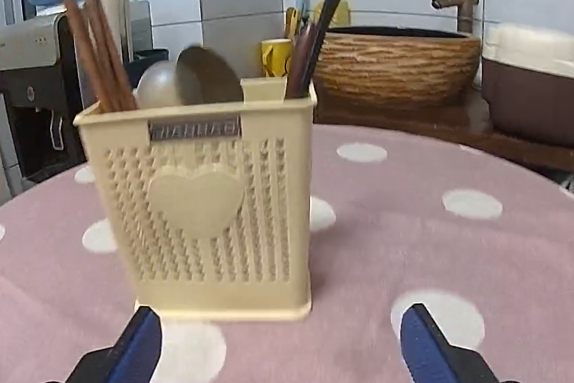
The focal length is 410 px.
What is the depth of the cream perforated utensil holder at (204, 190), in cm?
25.4
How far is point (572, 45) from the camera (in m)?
0.49
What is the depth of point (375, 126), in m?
0.71
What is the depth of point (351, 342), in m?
0.26
